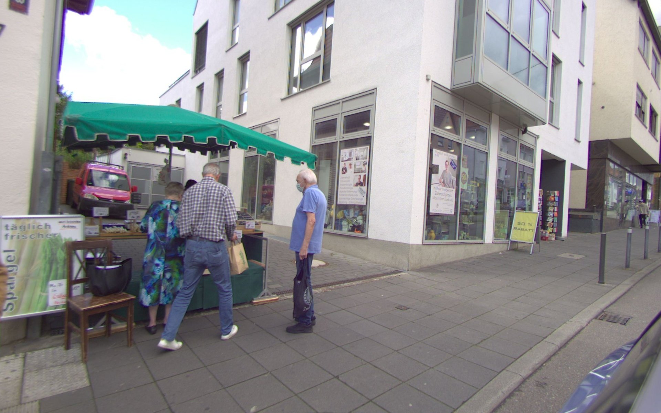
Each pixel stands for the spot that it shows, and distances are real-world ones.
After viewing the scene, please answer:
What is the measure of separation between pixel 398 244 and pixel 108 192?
9.65 metres

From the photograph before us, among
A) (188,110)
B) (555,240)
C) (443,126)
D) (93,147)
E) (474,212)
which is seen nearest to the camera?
(188,110)

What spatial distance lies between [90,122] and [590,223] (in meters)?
19.4

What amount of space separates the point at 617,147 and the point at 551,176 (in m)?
6.97

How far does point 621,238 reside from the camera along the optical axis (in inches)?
522

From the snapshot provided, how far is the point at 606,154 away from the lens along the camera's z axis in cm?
1661

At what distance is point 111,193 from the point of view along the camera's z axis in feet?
36.7

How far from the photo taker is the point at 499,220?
1032 cm

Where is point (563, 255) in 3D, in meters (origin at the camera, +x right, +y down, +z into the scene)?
(6.21, 1.33, 8.94)

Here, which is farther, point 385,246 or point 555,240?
point 555,240

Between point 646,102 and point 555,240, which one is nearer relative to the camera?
point 555,240

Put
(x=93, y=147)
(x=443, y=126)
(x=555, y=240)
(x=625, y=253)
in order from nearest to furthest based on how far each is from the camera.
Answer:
(x=93, y=147)
(x=443, y=126)
(x=625, y=253)
(x=555, y=240)

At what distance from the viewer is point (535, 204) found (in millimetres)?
10819

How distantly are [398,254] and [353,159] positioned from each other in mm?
2581

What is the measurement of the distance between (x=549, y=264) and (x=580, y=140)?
29.3 ft

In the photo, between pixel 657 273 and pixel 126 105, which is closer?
pixel 126 105

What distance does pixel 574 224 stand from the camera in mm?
16355

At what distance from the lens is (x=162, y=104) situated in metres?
4.51

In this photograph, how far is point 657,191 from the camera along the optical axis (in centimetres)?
2713

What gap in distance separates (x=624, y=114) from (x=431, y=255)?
15.7 meters

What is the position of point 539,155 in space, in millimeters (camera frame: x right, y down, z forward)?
(8368, -1779, 13371)

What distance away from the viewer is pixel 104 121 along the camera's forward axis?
2922 millimetres

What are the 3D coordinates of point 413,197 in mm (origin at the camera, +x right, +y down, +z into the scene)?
(1793, -98, 6964)
